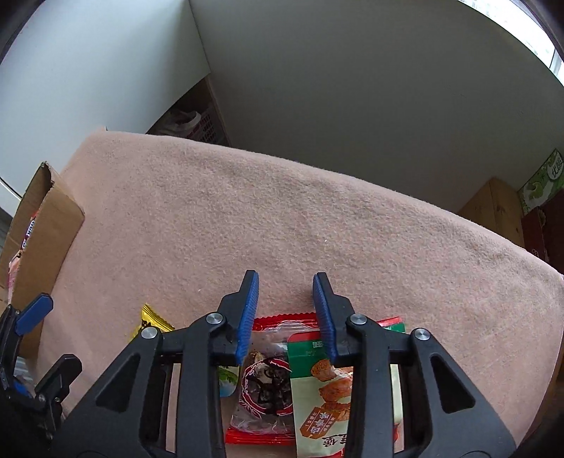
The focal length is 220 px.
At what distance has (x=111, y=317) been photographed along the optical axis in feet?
0.411

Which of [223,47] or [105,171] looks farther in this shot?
[223,47]

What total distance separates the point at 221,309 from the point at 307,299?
0.058 metres

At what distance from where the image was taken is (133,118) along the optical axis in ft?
1.250

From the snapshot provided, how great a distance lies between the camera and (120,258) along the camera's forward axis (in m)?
0.148

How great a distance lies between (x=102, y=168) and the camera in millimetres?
203

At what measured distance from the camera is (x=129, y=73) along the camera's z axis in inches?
12.02

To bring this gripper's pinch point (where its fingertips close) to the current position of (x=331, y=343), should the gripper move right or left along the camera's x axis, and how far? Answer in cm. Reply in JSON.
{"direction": "right", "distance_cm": 1.7}

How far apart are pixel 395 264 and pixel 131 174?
25.7 centimetres

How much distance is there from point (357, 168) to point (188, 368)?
2.390 feet

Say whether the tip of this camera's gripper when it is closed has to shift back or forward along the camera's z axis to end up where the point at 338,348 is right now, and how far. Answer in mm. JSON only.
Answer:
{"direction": "back", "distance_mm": 62}

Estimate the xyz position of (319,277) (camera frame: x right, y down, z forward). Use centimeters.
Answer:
(1.9, 2.9, 11.0)

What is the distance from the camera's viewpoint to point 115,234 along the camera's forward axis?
0.519 feet

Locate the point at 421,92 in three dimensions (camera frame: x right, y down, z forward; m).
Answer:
(0.325, -0.306, 0.368)

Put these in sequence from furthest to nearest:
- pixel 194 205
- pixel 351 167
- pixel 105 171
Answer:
pixel 351 167
pixel 105 171
pixel 194 205

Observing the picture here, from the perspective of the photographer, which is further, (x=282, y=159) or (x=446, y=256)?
(x=282, y=159)

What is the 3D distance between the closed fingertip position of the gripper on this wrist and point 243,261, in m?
0.031

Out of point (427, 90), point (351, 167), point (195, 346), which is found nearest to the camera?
point (195, 346)

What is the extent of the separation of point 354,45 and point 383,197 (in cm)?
42.9

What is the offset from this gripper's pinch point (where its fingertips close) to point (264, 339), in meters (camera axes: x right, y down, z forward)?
(-0.010, 0.024, -0.029)

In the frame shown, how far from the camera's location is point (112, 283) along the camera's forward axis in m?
0.138

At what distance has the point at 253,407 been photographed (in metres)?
0.081

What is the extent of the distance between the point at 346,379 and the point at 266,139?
76.0cm

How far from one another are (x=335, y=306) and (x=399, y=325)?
0.186 feet

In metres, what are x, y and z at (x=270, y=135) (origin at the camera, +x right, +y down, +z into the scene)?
(-0.043, -0.303, 0.711)

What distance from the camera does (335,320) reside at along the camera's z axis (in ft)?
0.264

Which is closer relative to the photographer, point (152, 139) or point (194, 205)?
point (194, 205)
